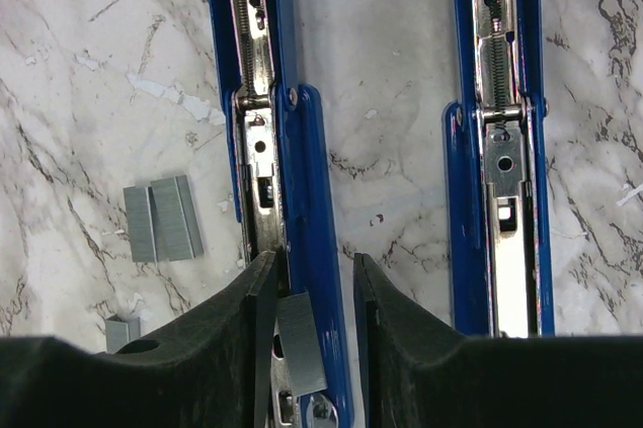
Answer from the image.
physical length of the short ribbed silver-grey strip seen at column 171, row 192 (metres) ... 0.034
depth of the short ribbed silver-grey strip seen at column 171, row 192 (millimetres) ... 181
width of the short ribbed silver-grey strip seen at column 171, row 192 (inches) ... 0.6
